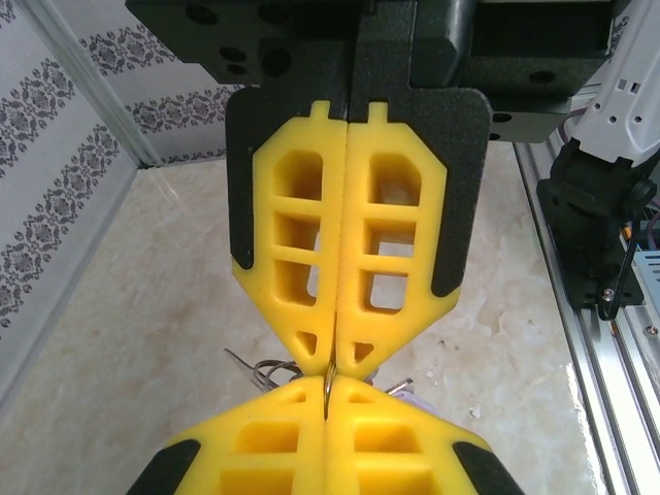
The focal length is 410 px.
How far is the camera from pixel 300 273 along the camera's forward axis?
3.96 inches

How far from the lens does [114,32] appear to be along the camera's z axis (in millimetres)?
684

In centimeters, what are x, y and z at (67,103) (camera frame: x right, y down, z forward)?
(-45.8, -26.4, 71.9)

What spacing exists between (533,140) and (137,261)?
26.00 inches

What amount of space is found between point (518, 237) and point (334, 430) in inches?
20.40

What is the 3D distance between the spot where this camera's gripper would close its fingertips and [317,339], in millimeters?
14

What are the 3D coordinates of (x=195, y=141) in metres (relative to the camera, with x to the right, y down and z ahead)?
(-0.269, -0.230, 0.852)

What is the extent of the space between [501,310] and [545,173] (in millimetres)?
235

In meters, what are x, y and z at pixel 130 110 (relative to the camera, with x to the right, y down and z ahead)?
(-0.387, -0.281, 0.808)

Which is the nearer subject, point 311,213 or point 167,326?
point 311,213

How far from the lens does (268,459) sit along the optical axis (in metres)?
0.061

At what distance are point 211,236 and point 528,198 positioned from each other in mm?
478

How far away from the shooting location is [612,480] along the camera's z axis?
0.349 metres

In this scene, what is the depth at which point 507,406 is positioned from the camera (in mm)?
403

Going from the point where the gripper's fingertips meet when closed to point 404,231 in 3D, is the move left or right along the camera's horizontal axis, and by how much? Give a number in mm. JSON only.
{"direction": "right", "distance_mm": 17}

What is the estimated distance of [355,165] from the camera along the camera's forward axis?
0.081 m

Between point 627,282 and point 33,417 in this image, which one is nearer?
point 627,282

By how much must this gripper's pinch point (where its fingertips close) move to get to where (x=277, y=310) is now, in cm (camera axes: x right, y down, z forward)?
(-1.1, -2.0, 0.1)

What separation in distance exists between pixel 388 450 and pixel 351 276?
0.034 metres

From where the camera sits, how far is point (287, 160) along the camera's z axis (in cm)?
8.6

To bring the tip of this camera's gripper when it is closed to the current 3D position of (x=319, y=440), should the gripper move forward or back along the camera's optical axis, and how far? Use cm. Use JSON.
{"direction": "back", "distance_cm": 2.9}

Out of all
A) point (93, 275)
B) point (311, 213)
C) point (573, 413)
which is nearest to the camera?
point (311, 213)

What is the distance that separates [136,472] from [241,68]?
19.39 inches

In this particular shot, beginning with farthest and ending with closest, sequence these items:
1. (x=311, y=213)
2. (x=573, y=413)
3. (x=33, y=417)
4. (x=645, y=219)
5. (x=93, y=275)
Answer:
(x=93, y=275) → (x=33, y=417) → (x=645, y=219) → (x=573, y=413) → (x=311, y=213)

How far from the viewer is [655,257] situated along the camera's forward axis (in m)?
0.460

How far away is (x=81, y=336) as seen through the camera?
0.595m

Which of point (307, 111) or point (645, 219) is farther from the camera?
point (645, 219)
